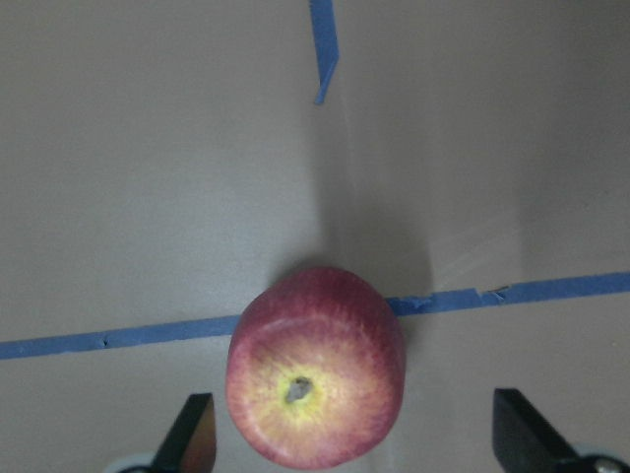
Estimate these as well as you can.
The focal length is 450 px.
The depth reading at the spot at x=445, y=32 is 192 millimetres.
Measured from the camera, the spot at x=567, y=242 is 205 millimetres away.
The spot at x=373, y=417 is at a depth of 163 millimetres.
